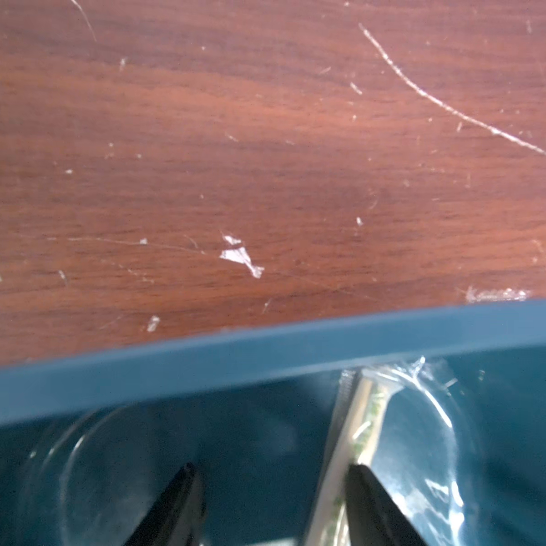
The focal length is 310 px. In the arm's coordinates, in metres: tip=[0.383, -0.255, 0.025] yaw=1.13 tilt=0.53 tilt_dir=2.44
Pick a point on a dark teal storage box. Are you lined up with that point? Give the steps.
Dark teal storage box: at (39, 453)
Spot straight below the gripper: (270, 465)
Offset right in the image: about -0.067 m
Offset up in the image: about 0.007 m
Image right, in the arm's axes = (cos(yaw), sin(yaw)) = (cos(1.13), sin(1.13)) = (0.427, 0.904)
Image up, in the arm's axes = (-sin(yaw), cos(yaw)) = (-0.904, 0.427)
Move = offset right * image right + offset up * image up = -0.067 * (0.427, 0.904) + 0.007 * (-0.904, 0.427) = (-0.035, -0.058) m
Target = tip + move = (0.383, -0.255) + (-0.035, -0.058) = (0.348, -0.313) m
Distance to move = sqrt((-0.035)^2 + (-0.058)^2) = 0.068 m
Lined up (within 0.02 m)? 0.068 >= 0.02, so no
